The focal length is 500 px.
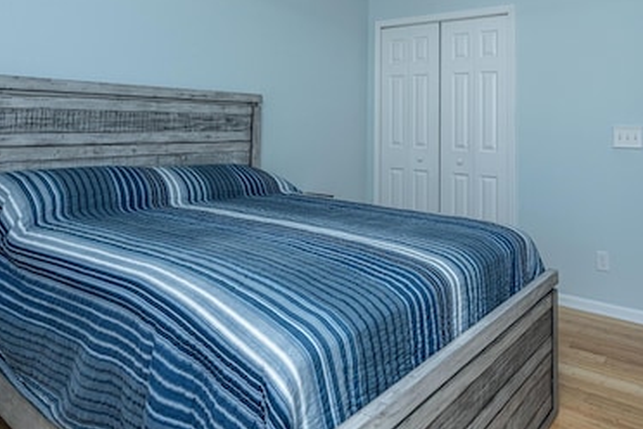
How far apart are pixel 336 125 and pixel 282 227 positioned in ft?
7.32

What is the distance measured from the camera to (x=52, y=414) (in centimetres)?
152

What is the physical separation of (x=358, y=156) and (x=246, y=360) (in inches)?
133

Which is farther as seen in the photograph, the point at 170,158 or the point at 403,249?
the point at 170,158

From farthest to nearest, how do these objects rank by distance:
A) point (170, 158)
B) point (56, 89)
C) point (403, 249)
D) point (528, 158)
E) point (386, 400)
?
point (528, 158) > point (170, 158) > point (56, 89) > point (403, 249) > point (386, 400)

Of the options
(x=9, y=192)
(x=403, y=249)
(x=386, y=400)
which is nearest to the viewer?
(x=386, y=400)

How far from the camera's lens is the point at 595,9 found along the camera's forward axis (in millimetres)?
3142

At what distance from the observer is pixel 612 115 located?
316 centimetres

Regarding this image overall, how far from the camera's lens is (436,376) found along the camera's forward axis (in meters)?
1.30

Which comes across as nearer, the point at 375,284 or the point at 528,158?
the point at 375,284

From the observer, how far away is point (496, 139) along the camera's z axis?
144 inches

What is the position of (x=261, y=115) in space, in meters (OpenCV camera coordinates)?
(-0.40, -0.68, 3.34)

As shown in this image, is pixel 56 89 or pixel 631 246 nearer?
pixel 56 89

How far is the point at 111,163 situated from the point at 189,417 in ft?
6.04

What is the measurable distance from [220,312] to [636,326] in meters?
3.02

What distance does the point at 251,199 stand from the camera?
2.64m

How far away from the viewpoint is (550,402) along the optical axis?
2.11m

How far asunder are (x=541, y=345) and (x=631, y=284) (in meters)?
1.65

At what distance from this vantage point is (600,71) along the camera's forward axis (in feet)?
10.4

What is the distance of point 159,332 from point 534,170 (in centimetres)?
305

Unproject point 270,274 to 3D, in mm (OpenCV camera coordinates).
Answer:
(-131, 149, 1329)

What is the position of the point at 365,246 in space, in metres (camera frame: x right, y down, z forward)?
(0.14, 0.10, 1.64)

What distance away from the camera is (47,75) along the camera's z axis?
234 centimetres
